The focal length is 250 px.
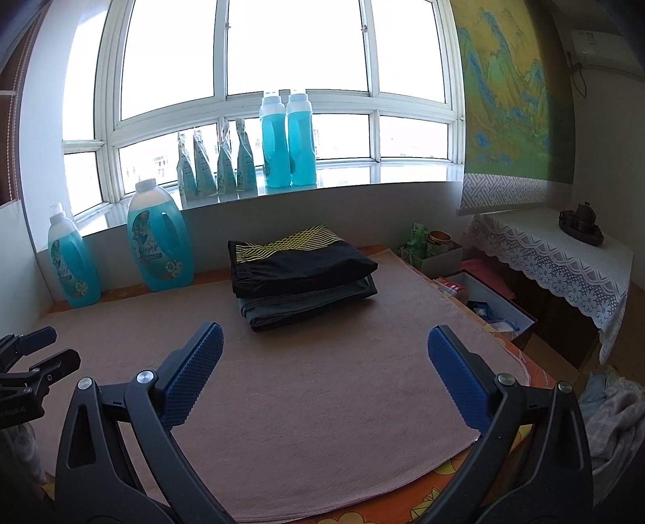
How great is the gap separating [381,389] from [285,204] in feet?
1.616

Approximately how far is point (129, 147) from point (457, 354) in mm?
1615

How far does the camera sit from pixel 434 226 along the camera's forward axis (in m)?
0.804

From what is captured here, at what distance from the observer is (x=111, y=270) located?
532mm

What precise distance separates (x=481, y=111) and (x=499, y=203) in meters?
0.392

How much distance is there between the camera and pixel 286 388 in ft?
0.983

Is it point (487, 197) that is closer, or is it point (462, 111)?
point (487, 197)

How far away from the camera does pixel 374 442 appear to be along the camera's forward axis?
0.220 m

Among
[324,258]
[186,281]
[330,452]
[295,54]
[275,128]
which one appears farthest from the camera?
[295,54]

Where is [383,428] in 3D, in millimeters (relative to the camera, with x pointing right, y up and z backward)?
(71, -207, -236)

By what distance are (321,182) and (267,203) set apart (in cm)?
19.2

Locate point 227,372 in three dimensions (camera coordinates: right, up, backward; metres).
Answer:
(-0.142, -0.176, -0.321)

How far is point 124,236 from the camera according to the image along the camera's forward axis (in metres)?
0.515

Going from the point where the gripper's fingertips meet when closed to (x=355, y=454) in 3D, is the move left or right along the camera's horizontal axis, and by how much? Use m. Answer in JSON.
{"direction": "right", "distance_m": 0.035}

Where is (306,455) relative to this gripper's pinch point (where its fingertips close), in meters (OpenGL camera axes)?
(-0.020, -0.186, -0.078)

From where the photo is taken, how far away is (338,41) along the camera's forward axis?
1.107m

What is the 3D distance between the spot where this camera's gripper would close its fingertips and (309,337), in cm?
28.5

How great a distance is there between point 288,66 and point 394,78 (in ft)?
2.262

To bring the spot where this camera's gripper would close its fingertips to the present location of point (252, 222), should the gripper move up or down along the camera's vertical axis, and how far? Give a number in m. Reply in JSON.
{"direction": "up", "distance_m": 0.120}

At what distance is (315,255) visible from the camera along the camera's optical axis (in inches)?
19.63

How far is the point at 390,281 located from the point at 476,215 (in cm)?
57.9

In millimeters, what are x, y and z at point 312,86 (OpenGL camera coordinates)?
(-64, 977, -1210)

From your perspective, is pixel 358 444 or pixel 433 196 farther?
pixel 433 196

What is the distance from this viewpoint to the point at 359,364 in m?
0.337

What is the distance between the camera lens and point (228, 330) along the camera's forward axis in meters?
0.409

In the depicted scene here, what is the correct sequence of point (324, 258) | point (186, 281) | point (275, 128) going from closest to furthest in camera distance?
point (324, 258)
point (186, 281)
point (275, 128)

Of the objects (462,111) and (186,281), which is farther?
(462,111)
